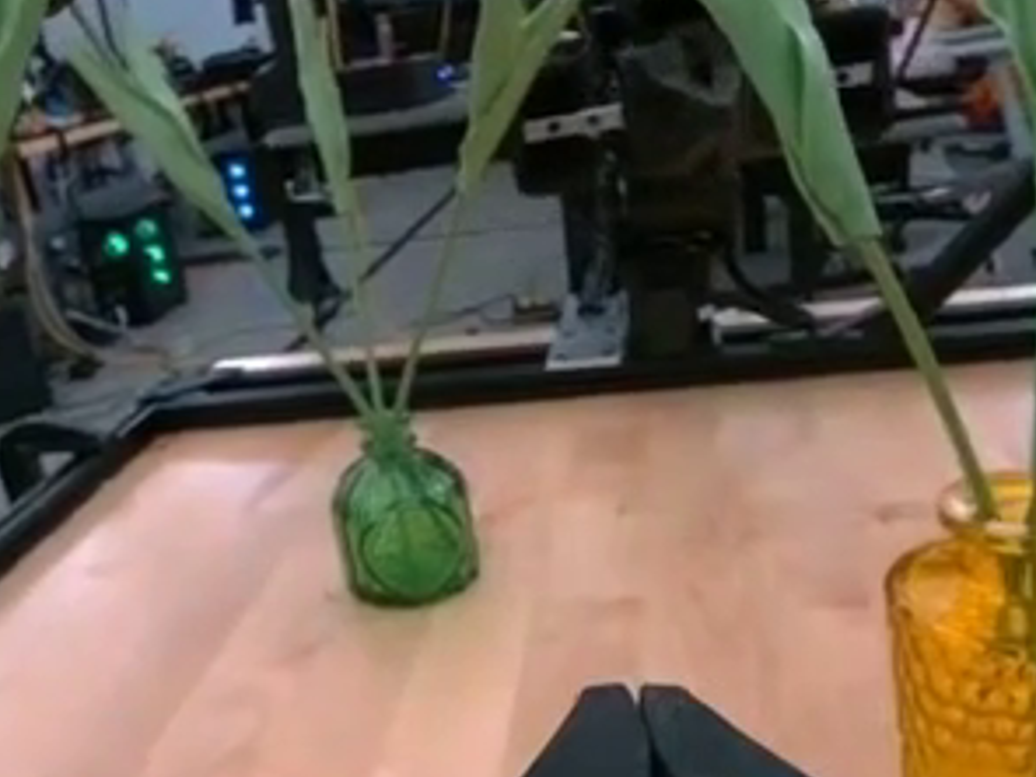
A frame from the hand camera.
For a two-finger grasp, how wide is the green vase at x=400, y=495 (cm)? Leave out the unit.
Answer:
6.2
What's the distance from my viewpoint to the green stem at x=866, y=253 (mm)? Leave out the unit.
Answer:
295
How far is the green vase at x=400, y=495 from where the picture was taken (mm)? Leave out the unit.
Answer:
521
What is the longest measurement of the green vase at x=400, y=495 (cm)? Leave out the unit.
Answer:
8.9
